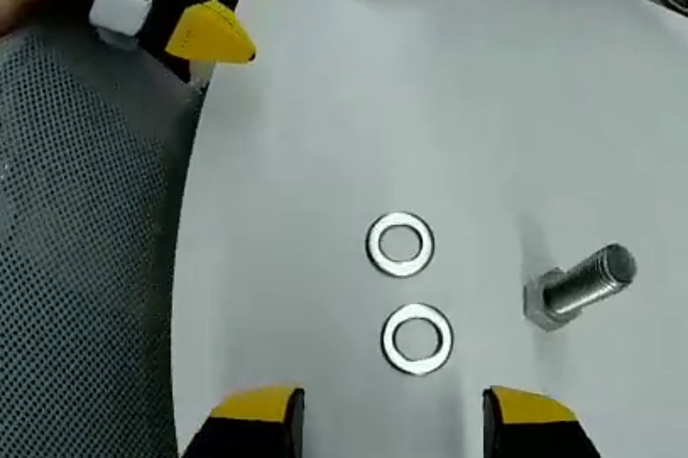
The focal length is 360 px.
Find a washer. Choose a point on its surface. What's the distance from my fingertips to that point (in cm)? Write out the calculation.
Where the fingertips would meet: at (408, 381), depth ≈ 12.8 cm
Washer: at (408, 313), depth ≈ 17.8 cm
Ahead = object depth - fingertip depth = 17.8 - 12.8 = 5.0 cm
Right of the fingertips ≈ 0.4 cm
Down from the fingertips ≈ -1.6 cm
Distance = sqrt(ahead^2 + right^2 + down^2) = sqrt(5.0^2 + 0.4^2 + (-1.6)^2) = 5.3 cm
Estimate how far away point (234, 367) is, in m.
0.165
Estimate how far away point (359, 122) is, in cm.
22.6
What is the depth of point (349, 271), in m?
0.187
